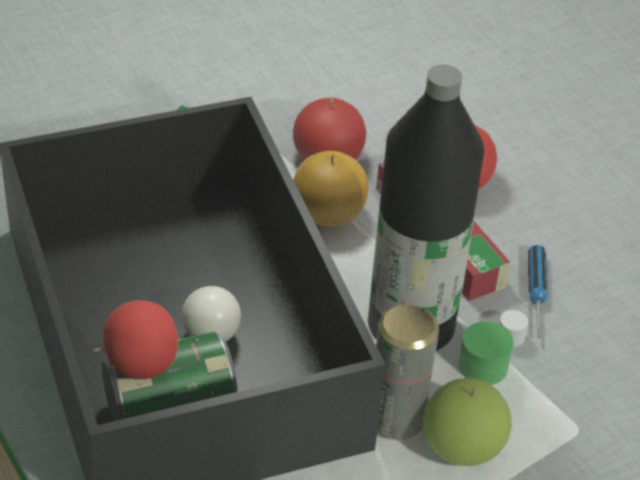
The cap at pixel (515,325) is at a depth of 1.50 meters.
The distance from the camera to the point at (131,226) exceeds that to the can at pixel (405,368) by 0.26 meters.
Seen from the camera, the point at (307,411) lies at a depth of 1.34 meters.
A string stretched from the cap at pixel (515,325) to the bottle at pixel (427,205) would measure 0.21 meters.
